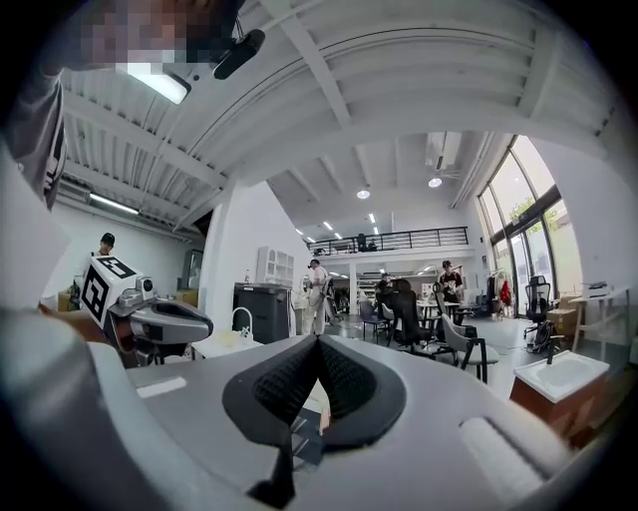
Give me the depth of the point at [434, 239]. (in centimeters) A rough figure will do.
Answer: 557 cm
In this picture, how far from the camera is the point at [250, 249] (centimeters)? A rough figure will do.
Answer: 294 cm
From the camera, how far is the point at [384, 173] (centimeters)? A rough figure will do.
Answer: 584 cm
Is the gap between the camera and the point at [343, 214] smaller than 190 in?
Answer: No
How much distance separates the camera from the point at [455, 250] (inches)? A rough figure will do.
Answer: 194 in
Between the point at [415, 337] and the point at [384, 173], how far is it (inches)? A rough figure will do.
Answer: 263 in
